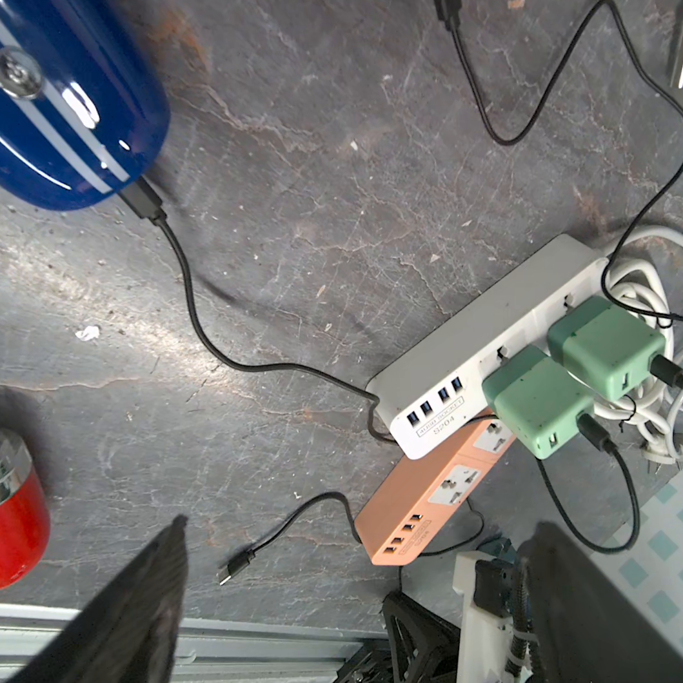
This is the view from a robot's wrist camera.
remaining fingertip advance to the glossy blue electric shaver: 5.4 cm.
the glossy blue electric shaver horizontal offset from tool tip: Left 8.2 cm.
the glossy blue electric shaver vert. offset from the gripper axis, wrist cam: Up 9.0 cm.
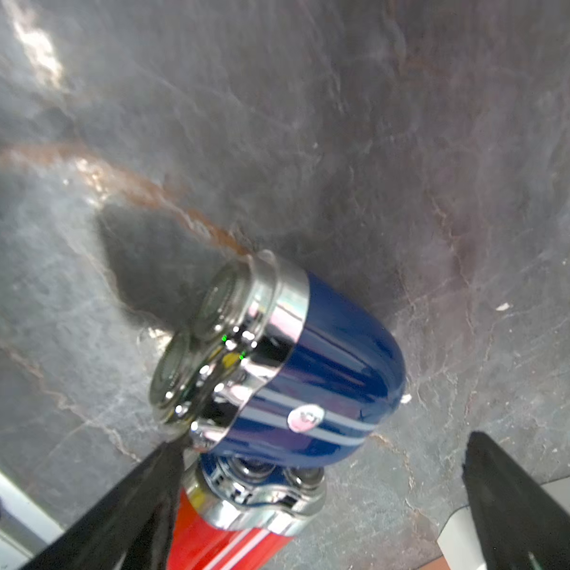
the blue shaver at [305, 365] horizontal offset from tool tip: Left 0.4 cm.
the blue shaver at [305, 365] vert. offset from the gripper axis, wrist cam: Up 3.8 cm.
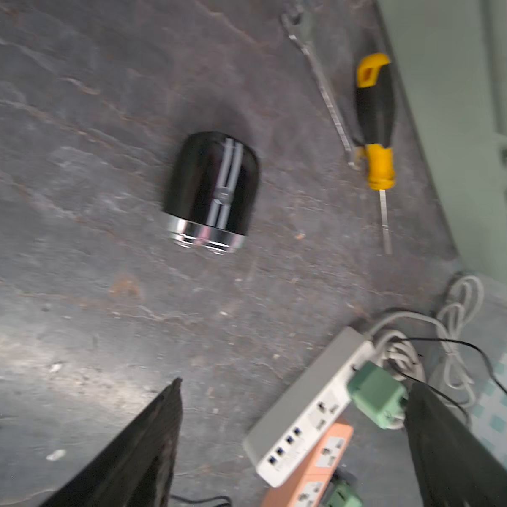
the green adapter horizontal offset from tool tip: Right 8.3 cm.
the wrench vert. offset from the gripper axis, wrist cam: Up 10.1 cm.
